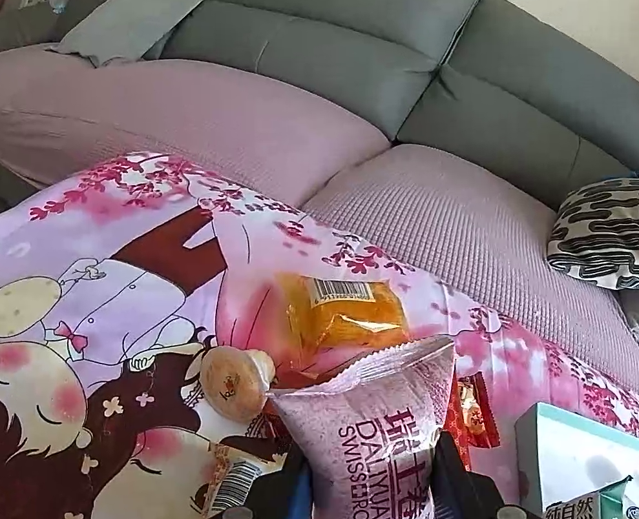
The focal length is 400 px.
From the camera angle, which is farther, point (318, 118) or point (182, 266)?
point (318, 118)

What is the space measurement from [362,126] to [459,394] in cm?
77.1

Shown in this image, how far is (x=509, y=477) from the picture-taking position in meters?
0.233

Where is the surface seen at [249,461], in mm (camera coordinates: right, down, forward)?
(-37, 99, 177)

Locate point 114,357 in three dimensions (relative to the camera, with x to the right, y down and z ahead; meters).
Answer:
(-0.135, 0.057, 0.229)

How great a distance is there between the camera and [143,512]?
0.540 ft

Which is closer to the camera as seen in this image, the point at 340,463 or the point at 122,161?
the point at 340,463

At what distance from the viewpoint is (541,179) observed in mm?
833

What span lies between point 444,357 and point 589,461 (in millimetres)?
280

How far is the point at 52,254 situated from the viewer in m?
0.274

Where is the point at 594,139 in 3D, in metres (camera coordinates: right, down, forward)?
(0.683, -0.354, 0.817)

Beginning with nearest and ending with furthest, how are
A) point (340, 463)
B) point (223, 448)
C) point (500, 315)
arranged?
point (340, 463), point (223, 448), point (500, 315)

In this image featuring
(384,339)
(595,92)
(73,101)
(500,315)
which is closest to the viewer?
(384,339)

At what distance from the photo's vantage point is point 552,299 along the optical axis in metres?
0.459

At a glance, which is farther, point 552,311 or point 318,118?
point 318,118

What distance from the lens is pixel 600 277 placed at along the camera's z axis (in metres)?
0.484

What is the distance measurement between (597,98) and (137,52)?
4.117 feet

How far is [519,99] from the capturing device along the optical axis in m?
0.868

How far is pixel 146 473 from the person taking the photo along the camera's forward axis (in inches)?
7.20

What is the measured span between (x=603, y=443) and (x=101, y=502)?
40.0 centimetres

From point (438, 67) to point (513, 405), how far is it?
913 millimetres

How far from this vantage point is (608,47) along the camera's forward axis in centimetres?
87.4

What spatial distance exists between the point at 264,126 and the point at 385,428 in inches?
25.72
